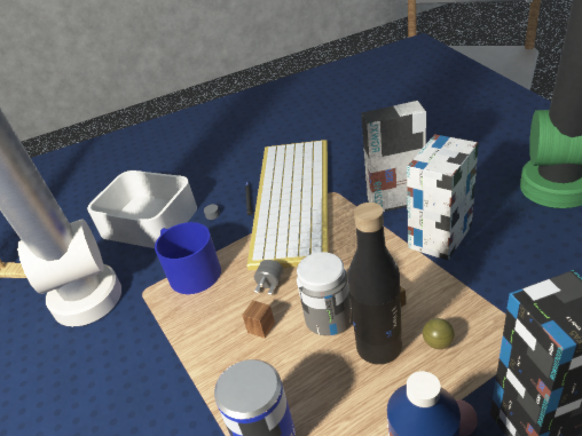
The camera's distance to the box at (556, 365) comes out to 45.8 centimeters.
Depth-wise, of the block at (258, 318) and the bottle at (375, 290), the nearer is the bottle.
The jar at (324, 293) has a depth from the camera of 68.7 centimeters.
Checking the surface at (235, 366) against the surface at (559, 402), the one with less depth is the surface at (559, 402).
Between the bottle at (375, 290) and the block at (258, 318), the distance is 19.6 centimeters.
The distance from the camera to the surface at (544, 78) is 257.2 centimeters.
